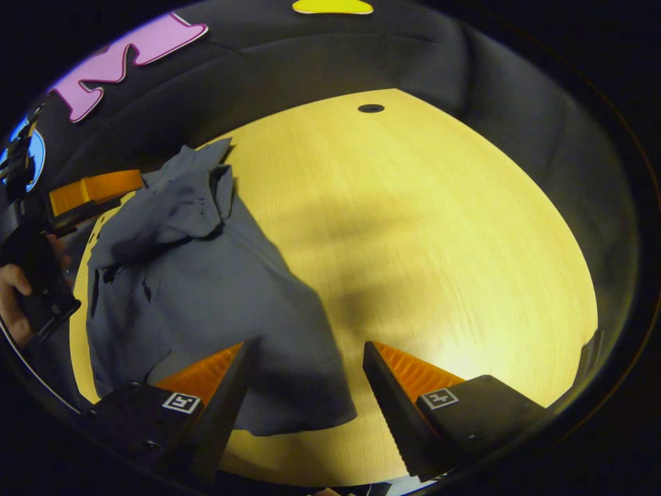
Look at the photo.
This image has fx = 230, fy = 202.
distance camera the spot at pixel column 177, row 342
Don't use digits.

Nineteen centimetres.

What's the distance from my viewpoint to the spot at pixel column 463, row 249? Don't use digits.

Eighteen centimetres.

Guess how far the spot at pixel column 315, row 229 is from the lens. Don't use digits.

Twenty-three centimetres.

